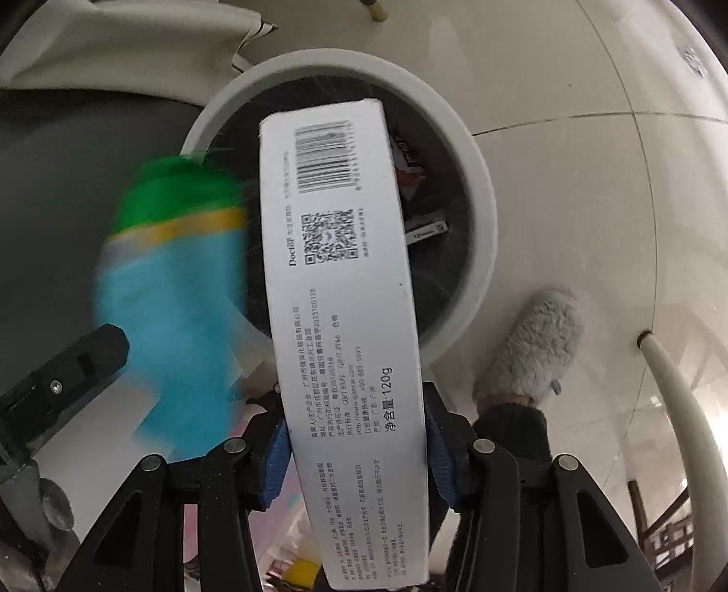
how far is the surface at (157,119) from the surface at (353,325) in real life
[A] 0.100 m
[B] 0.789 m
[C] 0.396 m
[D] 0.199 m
C
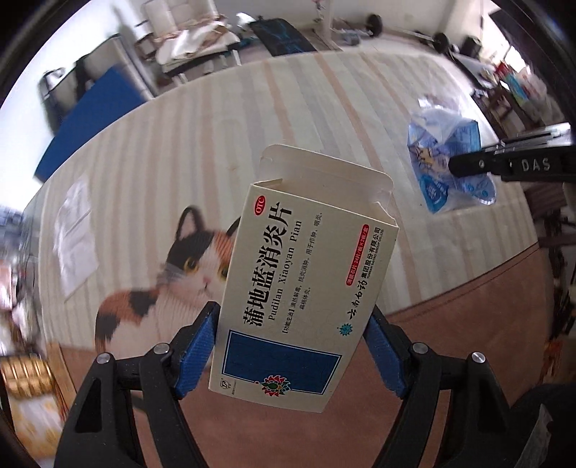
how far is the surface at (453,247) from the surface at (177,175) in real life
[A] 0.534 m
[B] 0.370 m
B
